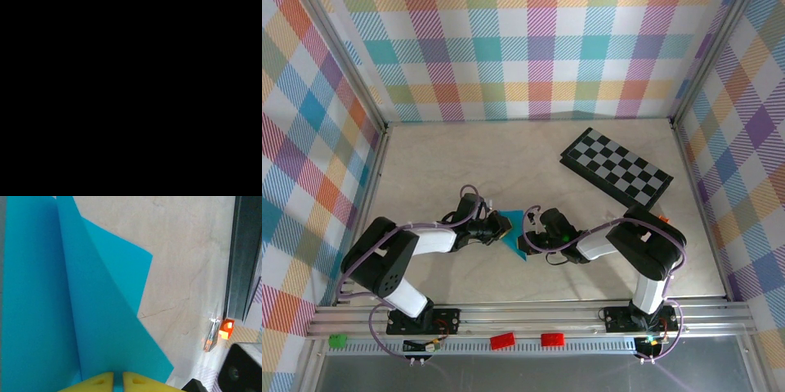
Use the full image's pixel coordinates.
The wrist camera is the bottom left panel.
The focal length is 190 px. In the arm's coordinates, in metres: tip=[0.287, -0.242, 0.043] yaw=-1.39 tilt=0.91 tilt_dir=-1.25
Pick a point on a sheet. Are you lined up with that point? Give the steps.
Sheet: at (38, 315)
Going straight down, the gripper lands at: (82, 363)
Offset right in the image ≈ -0.025 m
Offset up in the image ≈ 0.038 m
Image right, in the arm's axes = (cos(yaw), sin(yaw)) = (cos(-1.39), sin(-1.39)) = (0.180, -0.984)
Image up, in the arm's axes = (-sin(yaw), cos(yaw)) = (0.984, 0.180)
Move = offset right · image right + offset up · image up = -0.025 · (0.180, -0.984) + 0.038 · (0.984, 0.180) = (0.033, 0.031) m
Target = tip + move = (0.287, -0.242) + (0.033, 0.031) = (0.320, -0.211) m
Length of the move = √(0.033² + 0.031²) = 0.045 m
Lined up (within 0.02 m)? 0.045 ≥ 0.02, so no
